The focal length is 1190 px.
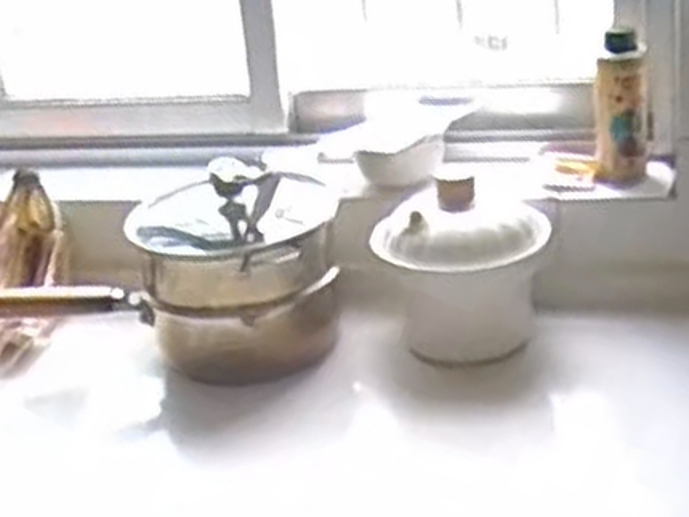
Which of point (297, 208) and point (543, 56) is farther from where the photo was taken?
point (543, 56)

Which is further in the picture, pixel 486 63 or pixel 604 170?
pixel 486 63

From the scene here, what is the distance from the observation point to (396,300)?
1.251 metres

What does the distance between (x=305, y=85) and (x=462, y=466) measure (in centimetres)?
51.8

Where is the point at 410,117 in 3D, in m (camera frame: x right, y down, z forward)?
(0.081, -0.172, 1.455)

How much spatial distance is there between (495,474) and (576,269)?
236 millimetres

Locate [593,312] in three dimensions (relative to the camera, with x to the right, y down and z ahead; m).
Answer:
(0.268, 0.059, 1.279)

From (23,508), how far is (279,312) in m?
0.320

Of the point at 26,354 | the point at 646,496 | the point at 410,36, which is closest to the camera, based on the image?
the point at 646,496

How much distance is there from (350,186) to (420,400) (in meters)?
0.305

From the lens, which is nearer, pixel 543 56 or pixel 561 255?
pixel 561 255

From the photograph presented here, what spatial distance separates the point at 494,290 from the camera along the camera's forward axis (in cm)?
123.1

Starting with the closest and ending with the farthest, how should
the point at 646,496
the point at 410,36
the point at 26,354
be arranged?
the point at 646,496
the point at 26,354
the point at 410,36

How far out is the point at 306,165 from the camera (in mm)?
1430

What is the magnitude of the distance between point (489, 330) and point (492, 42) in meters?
0.408

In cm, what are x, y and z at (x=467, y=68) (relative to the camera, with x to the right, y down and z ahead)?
(15.3, -23.8, 148.3)

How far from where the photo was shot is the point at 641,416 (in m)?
1.210

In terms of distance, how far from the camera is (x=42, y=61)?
164.6 centimetres

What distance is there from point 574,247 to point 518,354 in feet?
0.450

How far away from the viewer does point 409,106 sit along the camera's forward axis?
146.8cm

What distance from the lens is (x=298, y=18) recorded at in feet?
4.737

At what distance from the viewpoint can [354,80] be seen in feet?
4.921

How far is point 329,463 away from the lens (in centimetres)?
128.7
